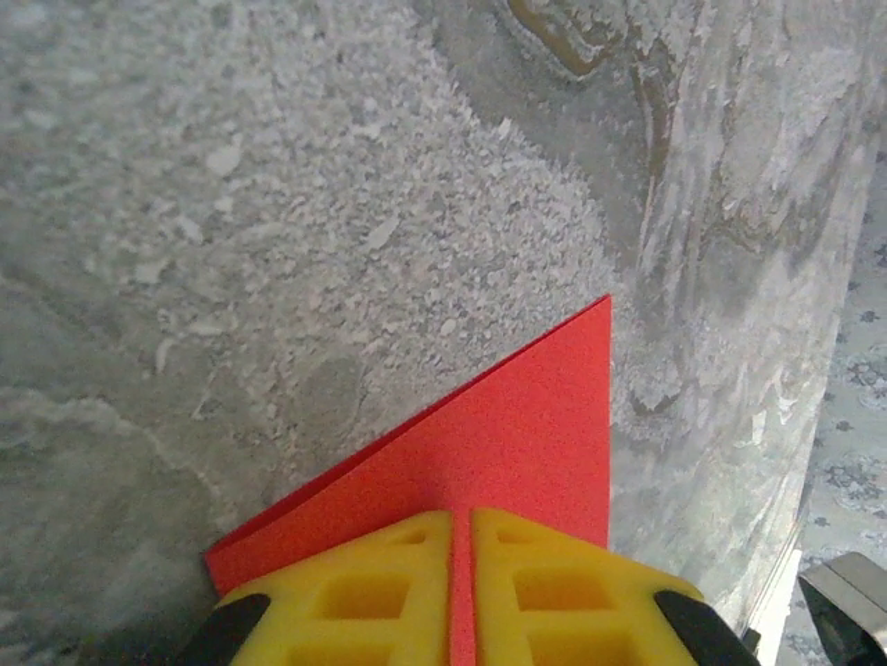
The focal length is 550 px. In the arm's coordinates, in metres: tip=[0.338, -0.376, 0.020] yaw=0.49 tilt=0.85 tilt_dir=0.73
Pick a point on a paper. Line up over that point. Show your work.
Paper: pixel (527, 416)
Spot straight below the gripper: (437, 527)
Offset right in the picture ≈ 0.025 m
Offset up in the picture ≈ 0.014 m
Picture right, in the arm's axes = (cos(yaw), sin(yaw)) = (cos(0.49), sin(0.49)) = (0.882, 0.471)
Picture up, in the arm's axes = (-sin(yaw), cos(yaw)) = (-0.471, 0.882)
Move = offset right * picture right + offset up * picture up = 0.025 * (0.882, 0.471) + 0.014 * (-0.471, 0.882) = (0.015, 0.024) m
New position = tip + move = (0.338, -0.376) + (0.015, 0.024) = (0.353, -0.352) m
Length of the move = sqrt(0.015^2 + 0.024^2) = 0.028 m
Lined up before moving (within 0.02 m)? 0.028 >= 0.02, so no
